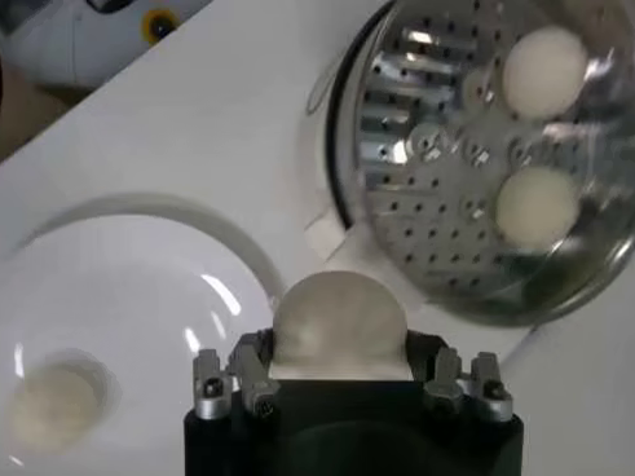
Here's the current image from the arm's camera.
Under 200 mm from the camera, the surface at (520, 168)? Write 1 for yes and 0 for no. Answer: 0
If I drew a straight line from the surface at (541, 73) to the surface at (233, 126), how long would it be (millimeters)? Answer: ~310 mm.
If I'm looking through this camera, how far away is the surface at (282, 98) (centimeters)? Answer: ~48.9 cm.
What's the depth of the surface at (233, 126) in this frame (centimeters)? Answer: ~47.6 cm.
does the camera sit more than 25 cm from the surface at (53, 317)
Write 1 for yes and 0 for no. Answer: 1
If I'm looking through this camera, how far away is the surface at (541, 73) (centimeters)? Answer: ~36.7 cm.
